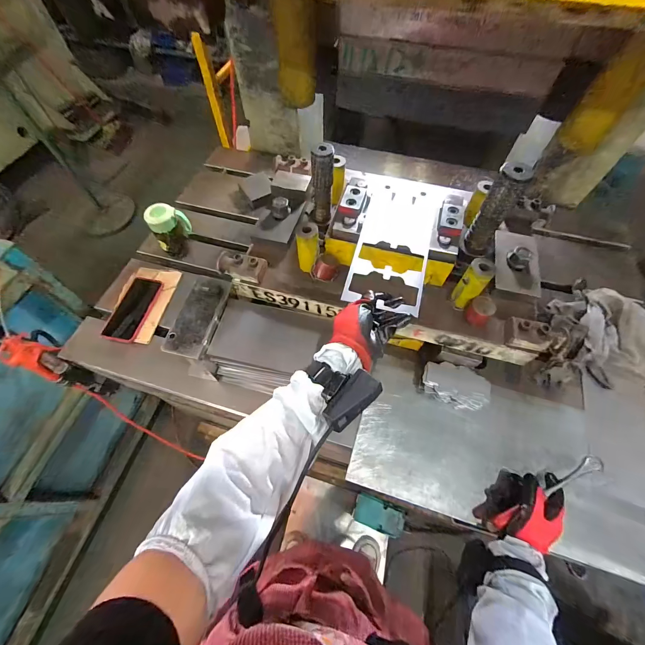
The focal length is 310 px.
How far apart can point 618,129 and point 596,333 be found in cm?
48.6

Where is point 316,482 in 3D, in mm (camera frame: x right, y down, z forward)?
(-23, 656, 1253)

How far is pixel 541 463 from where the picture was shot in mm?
563

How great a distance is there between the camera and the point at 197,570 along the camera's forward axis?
0.23 m

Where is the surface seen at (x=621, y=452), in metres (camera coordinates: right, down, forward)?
(0.558, 0.242, 0.570)

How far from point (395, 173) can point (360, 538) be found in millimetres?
1484

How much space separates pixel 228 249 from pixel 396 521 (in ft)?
3.81

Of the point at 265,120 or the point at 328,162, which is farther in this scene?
the point at 265,120

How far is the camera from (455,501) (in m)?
0.53

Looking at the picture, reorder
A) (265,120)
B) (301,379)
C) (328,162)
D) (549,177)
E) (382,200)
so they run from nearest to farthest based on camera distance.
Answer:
(301,379) < (328,162) < (382,200) < (549,177) < (265,120)

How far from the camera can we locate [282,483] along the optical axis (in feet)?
1.06

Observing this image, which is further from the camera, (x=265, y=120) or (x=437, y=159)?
(x=437, y=159)

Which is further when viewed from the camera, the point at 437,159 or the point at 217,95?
the point at 437,159

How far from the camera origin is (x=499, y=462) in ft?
1.84

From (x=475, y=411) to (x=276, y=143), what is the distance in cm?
93.7

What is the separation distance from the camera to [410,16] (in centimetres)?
29.3

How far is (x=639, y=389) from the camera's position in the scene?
2.015 feet

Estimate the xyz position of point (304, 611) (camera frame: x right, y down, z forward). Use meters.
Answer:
(-0.024, 0.372, 0.394)

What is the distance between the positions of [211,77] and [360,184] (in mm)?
792

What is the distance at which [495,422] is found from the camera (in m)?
0.59

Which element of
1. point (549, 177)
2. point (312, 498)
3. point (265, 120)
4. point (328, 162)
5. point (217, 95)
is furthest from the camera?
point (312, 498)

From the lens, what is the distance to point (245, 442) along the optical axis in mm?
320

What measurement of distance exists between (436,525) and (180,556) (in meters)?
1.31
